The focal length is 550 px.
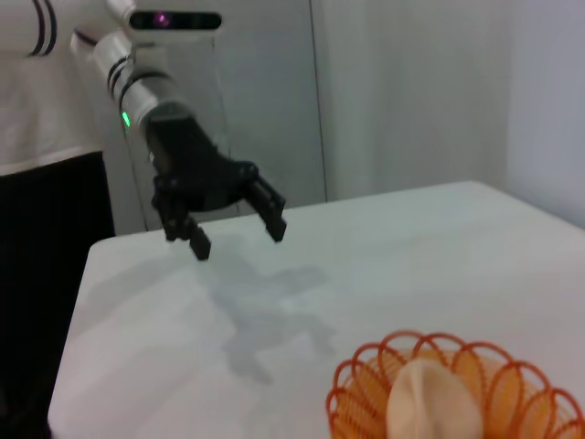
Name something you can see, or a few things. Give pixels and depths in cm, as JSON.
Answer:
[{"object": "black panel", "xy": [45, 274], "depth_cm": 116.8}]

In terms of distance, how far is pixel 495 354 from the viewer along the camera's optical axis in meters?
0.469

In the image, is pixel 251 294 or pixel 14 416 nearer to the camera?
pixel 251 294

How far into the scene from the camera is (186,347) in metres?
0.510

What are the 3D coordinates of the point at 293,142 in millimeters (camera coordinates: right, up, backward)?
(-18, 286, -2005)

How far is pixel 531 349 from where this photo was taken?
47.6cm

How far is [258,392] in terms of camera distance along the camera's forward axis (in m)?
0.443

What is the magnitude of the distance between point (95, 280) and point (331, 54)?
1291 millimetres

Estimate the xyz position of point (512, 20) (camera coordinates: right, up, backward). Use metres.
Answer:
(0.306, 0.288, -0.802)

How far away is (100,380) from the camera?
472 mm

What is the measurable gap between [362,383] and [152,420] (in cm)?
16.4

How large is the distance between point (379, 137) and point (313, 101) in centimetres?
52.8

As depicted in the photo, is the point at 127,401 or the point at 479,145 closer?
the point at 127,401

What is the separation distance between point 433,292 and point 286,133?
1474mm

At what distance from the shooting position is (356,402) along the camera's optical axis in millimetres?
368

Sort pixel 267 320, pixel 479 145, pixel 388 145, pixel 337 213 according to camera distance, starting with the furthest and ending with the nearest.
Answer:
pixel 388 145, pixel 479 145, pixel 337 213, pixel 267 320

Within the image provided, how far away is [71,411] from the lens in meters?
0.438

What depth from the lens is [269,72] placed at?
190.3cm
